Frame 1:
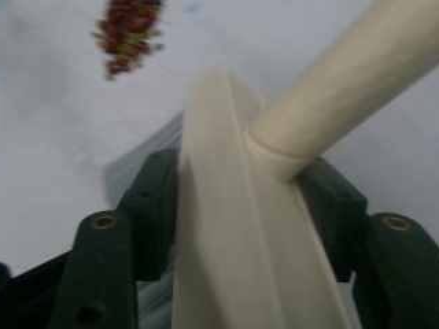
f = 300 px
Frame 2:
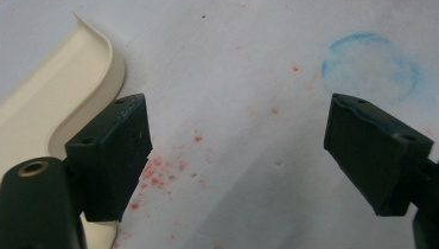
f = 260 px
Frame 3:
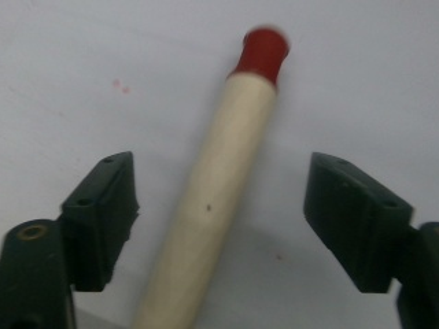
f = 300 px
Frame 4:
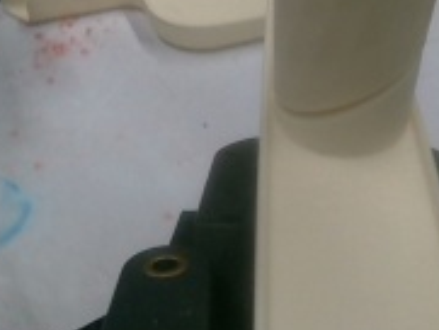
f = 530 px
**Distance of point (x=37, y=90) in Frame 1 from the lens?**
Roughly 21.0 cm.

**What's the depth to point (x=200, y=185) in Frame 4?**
Roughly 25.3 cm.

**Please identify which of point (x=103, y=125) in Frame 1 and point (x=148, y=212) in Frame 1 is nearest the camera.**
Point (x=148, y=212) in Frame 1.

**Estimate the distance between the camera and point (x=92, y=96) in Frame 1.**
Roughly 19.9 cm.

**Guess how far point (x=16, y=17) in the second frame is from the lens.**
Roughly 28.0 cm.

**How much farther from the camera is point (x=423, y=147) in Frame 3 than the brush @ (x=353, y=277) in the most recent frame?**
7.8 cm.

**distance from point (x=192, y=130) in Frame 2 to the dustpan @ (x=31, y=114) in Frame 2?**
Roughly 14.1 cm.

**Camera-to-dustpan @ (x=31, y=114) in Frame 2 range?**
Roughly 20.2 cm.

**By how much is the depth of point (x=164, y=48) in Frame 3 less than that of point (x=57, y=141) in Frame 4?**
12.7 cm.

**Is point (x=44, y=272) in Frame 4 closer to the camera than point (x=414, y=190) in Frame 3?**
Nope.

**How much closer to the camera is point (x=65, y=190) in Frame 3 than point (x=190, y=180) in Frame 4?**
13.1 cm.

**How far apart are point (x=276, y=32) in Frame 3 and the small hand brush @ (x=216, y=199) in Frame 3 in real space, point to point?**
Roughly 8.3 cm.

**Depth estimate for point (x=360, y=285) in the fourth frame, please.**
Roughly 7.2 cm.

